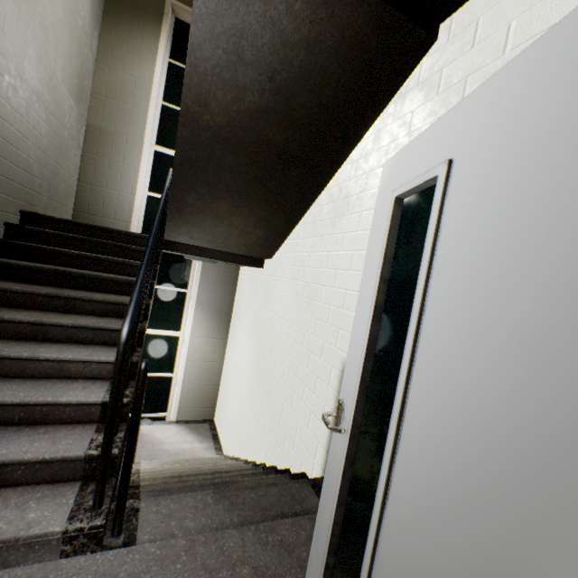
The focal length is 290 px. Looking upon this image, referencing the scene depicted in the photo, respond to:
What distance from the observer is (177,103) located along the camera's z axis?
552 centimetres

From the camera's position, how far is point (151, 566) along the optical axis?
56.1 inches

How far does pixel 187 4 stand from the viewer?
5.26 meters

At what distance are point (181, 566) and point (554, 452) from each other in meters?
1.80

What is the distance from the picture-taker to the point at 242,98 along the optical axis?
2.22 m

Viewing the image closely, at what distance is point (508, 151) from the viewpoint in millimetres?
609

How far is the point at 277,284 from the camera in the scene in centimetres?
396

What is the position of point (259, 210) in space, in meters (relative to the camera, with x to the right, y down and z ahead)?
(-0.34, -0.91, 3.38)

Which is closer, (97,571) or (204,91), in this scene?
(97,571)

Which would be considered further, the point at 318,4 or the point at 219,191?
the point at 219,191

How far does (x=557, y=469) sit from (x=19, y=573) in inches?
82.3

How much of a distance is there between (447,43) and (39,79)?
4.09 m

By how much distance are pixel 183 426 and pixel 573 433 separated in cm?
642

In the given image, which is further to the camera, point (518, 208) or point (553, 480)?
point (518, 208)

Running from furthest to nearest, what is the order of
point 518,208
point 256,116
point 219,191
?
point 219,191
point 256,116
point 518,208

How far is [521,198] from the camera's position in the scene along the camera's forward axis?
1.83 feet

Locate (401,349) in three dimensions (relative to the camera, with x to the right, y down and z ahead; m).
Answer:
(0.36, 0.19, 0.92)

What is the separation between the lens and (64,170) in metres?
4.29

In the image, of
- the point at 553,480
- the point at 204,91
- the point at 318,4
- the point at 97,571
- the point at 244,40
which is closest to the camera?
the point at 553,480

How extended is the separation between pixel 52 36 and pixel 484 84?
480 cm

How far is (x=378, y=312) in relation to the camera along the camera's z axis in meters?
1.08

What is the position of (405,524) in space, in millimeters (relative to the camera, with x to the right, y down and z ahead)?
(292, 588, 722)

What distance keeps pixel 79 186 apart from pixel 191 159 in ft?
11.5
